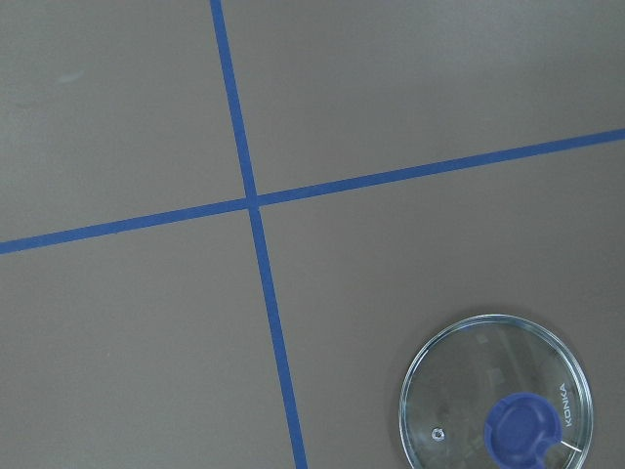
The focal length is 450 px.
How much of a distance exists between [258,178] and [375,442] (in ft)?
0.851

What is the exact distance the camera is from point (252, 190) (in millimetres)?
416

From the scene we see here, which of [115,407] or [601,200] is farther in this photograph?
[601,200]

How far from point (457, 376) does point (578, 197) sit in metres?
0.204

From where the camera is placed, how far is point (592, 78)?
0.437 metres

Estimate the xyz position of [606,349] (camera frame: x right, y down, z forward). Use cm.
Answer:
(27.3, 10.5, 41.8)

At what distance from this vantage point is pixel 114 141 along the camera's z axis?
0.413 m

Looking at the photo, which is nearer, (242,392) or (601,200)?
(242,392)

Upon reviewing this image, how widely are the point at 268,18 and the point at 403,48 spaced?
132mm

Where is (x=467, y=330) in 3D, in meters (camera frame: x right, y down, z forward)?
(0.141, 0.086, 0.413)

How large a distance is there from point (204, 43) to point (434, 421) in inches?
15.95

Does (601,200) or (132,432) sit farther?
(601,200)

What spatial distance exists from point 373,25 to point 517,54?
14.1 cm

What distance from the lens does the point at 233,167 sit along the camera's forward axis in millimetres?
416

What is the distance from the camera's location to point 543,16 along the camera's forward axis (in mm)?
439

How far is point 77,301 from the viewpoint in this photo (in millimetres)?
402

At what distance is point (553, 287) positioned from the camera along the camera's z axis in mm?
420

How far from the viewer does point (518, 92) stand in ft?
1.420

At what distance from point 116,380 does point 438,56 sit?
420mm

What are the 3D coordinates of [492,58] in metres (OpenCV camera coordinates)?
(0.173, -0.171, 0.434)

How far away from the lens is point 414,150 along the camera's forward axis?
16.72 inches
